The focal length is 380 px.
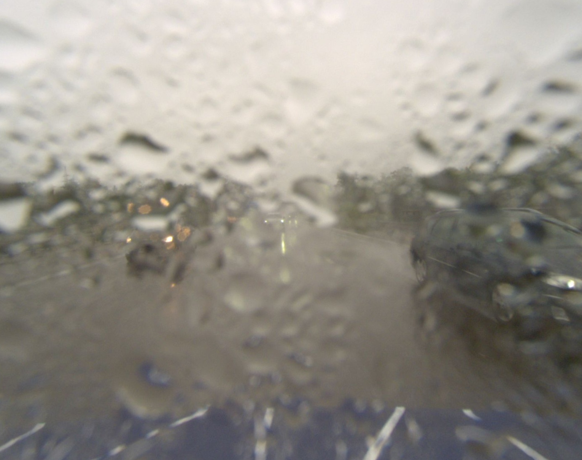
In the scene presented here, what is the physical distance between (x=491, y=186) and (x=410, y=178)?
96.3 feet

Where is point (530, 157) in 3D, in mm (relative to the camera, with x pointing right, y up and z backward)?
(29542, 9110, -49254)

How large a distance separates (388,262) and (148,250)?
742 cm

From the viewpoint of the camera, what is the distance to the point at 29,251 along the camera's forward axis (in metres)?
16.4

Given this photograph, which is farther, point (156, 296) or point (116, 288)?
point (116, 288)

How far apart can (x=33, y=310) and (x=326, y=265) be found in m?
7.36

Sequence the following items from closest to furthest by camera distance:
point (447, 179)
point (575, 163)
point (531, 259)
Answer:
point (531, 259)
point (575, 163)
point (447, 179)

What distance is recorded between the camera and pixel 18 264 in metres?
13.2

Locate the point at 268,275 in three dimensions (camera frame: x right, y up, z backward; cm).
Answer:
(-62, -116, -987)

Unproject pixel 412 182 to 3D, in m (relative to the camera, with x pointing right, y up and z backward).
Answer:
(24.81, 9.83, -80.67)

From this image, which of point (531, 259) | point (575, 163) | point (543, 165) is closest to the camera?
point (531, 259)

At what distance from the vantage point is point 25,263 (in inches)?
533

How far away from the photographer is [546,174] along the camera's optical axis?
43067mm

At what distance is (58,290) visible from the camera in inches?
344

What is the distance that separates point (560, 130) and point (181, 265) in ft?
139

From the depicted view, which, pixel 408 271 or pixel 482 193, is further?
pixel 482 193

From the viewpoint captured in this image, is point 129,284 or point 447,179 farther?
point 447,179

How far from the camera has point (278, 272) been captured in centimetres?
1033

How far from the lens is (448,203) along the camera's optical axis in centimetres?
6364

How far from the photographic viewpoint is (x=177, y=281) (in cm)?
950

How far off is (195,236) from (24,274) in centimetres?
631

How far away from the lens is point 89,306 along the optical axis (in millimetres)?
7012

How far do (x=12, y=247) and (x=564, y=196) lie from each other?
43454 millimetres
